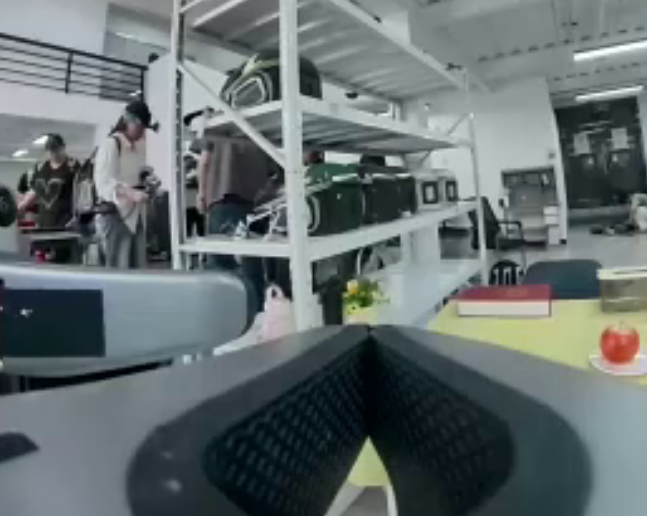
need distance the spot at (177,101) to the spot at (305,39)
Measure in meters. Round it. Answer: Close to 0.6 m.
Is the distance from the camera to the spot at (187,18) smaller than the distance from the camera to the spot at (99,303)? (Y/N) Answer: N.
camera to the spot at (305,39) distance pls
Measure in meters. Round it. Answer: About 1.5 m.
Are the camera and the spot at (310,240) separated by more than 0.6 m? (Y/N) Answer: Y.
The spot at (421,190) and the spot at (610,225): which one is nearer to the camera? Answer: That would be the spot at (421,190).
